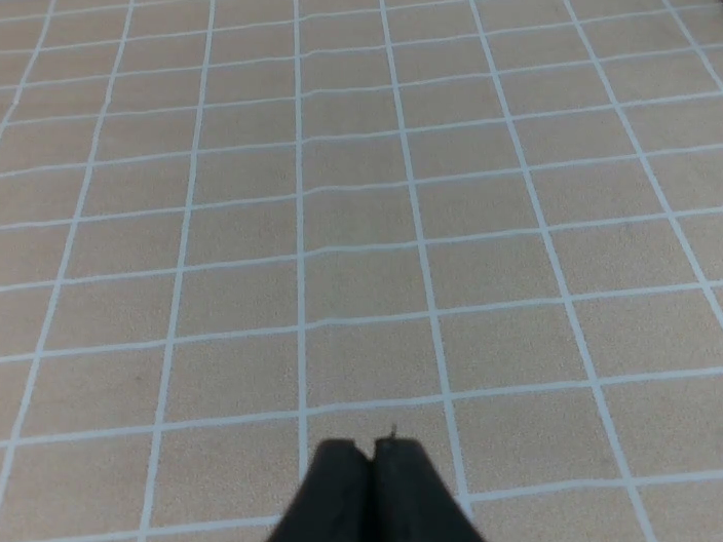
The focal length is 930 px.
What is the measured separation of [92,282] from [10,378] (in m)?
0.050

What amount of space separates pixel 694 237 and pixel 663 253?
0.58 inches

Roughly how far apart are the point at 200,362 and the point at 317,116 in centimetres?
15.0

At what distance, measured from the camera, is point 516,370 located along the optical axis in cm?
30.1

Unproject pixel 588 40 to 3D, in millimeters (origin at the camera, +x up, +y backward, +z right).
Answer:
(111, -448, 109)

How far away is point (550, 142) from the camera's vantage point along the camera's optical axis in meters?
0.391

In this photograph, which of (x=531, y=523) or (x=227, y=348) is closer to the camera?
(x=531, y=523)

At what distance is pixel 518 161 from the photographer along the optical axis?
38.3 cm

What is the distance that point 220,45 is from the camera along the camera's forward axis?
0.474m

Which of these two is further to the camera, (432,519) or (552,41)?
(552,41)

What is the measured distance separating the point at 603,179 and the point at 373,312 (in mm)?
114

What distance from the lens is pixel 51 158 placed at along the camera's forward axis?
40.9 centimetres

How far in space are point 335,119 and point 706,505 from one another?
0.766 ft

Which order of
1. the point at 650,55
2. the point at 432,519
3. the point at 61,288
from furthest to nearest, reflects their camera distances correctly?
the point at 650,55 > the point at 61,288 > the point at 432,519

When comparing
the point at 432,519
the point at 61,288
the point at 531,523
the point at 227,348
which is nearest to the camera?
the point at 432,519

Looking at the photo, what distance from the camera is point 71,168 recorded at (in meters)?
0.403

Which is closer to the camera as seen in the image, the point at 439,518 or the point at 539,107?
the point at 439,518

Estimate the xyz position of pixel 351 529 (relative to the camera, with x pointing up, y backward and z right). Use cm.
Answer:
(-2.5, -9.1, -0.1)

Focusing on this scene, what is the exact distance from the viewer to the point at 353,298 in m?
0.332

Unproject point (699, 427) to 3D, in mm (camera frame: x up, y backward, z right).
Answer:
(-47, -278, 101)

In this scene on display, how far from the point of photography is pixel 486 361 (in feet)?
1.000

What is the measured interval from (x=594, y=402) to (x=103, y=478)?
15.3cm

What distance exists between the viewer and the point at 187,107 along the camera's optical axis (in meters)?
0.433
